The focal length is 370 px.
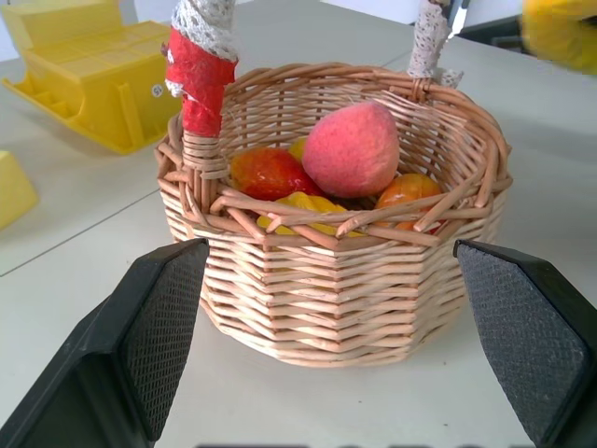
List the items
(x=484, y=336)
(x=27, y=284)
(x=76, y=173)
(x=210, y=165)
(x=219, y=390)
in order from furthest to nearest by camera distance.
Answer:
1. (x=76, y=173)
2. (x=27, y=284)
3. (x=219, y=390)
4. (x=210, y=165)
5. (x=484, y=336)

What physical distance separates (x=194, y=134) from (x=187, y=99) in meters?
0.013

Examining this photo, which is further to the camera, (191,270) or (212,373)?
(212,373)

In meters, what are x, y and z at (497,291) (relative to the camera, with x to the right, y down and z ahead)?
(0.045, 0.015, 0.082)

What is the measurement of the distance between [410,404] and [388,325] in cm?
4.7

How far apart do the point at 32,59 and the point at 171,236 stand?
0.242 meters

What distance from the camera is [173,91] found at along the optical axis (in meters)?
0.132

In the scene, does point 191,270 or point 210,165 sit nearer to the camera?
point 191,270

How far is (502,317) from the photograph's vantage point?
0.266 ft

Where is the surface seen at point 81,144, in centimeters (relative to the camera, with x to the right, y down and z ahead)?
(-21.9, -8.3, 36.9)

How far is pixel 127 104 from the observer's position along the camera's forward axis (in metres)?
0.339

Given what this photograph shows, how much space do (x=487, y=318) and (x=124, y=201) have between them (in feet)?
0.957

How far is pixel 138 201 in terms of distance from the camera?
1.001 ft

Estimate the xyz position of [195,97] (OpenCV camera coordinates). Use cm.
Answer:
(-3.7, -4.6, 13.2)

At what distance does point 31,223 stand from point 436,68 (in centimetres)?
32.4

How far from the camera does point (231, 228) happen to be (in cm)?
15.2

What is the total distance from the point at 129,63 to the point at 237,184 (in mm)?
181

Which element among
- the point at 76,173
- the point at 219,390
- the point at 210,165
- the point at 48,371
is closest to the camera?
the point at 48,371

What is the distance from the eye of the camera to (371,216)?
0.143 meters

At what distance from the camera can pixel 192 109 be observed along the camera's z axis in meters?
0.135

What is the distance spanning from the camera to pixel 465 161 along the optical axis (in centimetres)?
23.3

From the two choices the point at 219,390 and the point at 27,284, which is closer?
the point at 219,390

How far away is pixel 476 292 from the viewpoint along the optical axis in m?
0.093
